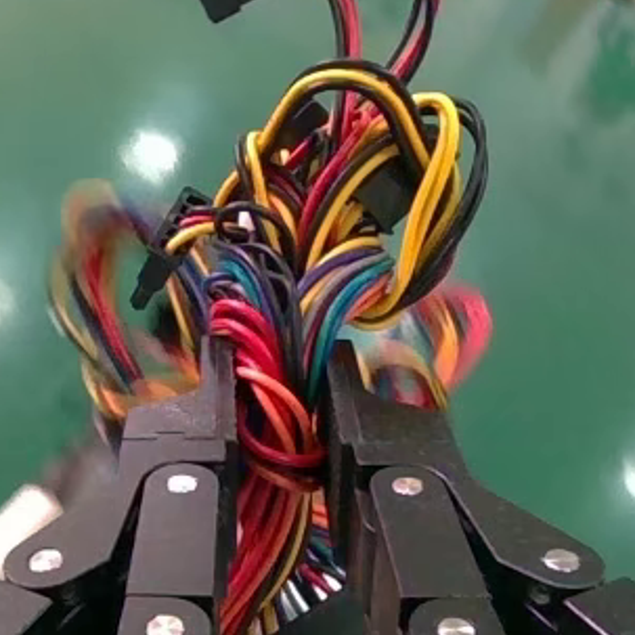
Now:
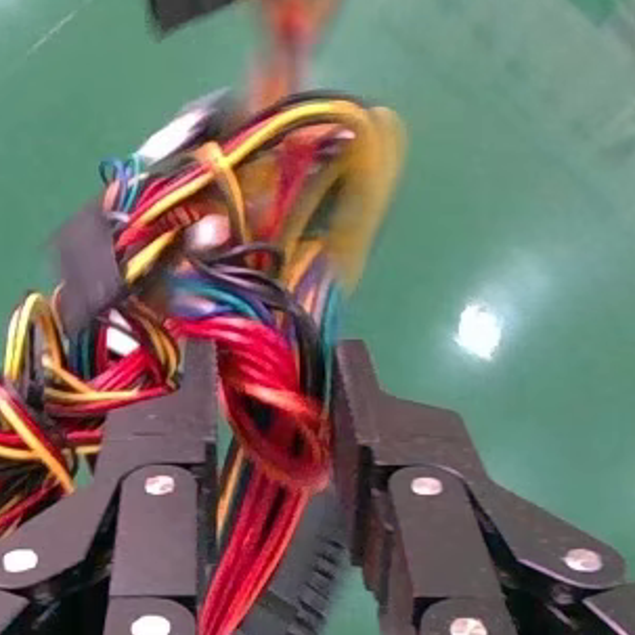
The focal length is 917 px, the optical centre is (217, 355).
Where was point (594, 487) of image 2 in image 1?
out of view
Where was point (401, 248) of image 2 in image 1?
[560, 397]
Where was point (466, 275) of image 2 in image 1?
[630, 424]
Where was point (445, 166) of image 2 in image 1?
[594, 318]
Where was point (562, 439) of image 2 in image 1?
out of view
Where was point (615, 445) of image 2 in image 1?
out of view
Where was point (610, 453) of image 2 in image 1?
out of view
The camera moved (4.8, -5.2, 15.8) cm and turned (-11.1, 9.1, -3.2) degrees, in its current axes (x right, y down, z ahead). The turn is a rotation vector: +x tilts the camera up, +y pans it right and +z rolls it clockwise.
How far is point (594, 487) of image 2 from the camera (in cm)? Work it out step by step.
Match in image 1: out of view, so can't triangulate
Depth by eye ≈ 208.4 cm
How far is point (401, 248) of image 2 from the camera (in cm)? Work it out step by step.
Match in image 1: (560, 397)
Lens distortion: small
Corrected for the turn = (560, 397) rotated by (11.1, -9.1, 3.2) degrees = (406, 235)
Shift in y = 235 − 248 = -13 px
Pixels from centre = 235 − 355 = -120 px
Depth = (focal length × move down − pixels from centre × move ahead) / shift = (917 × (-5.2) − (-120) × 15.8) / (-13) = (-4768.4 − (-1896)) / (-13) = -2872.4 / (-13) = 221.0 cm
